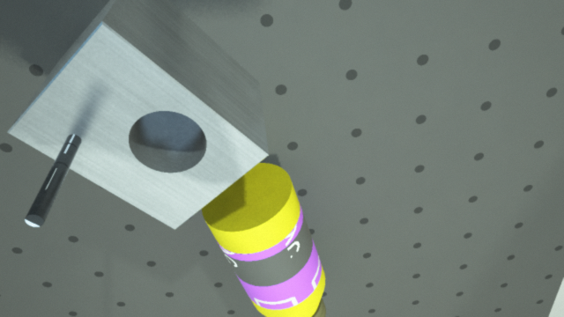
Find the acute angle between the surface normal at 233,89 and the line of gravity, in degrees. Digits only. 90
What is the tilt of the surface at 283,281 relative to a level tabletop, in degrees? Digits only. 11
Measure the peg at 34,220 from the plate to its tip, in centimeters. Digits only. 3.4
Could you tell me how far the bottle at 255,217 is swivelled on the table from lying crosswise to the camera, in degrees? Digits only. 74
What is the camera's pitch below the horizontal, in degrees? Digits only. 52
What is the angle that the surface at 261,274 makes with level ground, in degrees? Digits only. 11
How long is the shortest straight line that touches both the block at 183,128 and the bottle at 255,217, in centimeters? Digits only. 1.9
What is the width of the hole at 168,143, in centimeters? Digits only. 2.4
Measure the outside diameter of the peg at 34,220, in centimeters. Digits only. 0.4
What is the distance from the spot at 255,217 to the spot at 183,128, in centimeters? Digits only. 4.8
